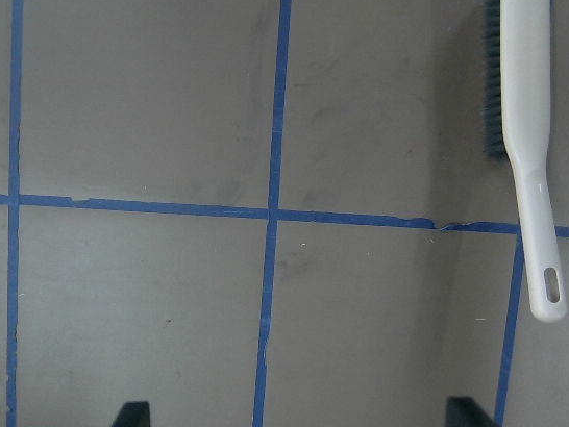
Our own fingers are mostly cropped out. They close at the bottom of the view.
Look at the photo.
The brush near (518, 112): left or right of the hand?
Going by the photo, right.

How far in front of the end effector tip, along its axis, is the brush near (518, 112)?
Around 24.8 cm forward.

